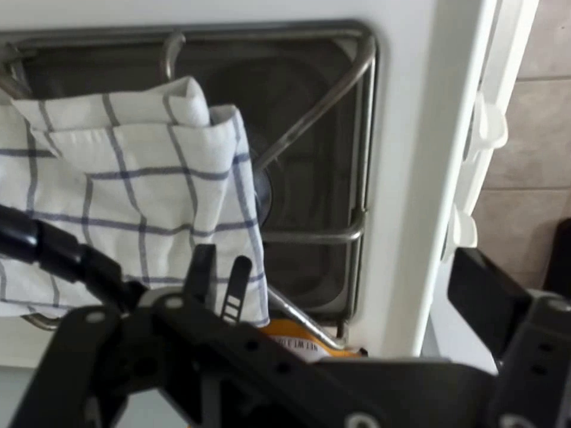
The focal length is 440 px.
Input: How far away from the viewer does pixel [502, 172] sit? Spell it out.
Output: one hundred twenty centimetres
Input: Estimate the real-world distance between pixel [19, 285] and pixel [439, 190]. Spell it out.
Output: twenty-nine centimetres
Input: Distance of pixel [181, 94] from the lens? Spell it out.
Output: twenty-one centimetres
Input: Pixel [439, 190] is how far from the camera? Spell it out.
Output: twenty-seven centimetres
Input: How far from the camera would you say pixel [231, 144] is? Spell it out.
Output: twenty-two centimetres
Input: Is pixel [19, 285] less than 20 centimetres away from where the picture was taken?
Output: nope
